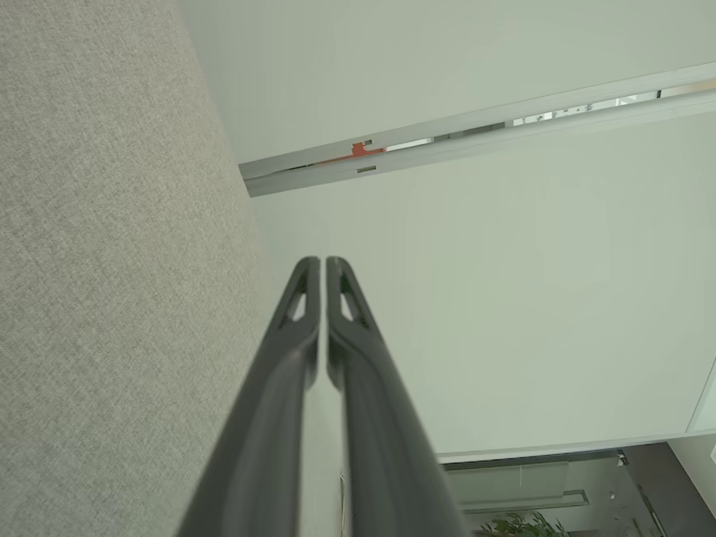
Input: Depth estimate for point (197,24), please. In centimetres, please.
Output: 60.3 cm
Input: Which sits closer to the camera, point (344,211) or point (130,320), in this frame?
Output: point (130,320)
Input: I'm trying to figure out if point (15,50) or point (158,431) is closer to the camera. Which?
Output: point (15,50)
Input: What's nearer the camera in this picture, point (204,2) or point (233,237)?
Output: point (233,237)
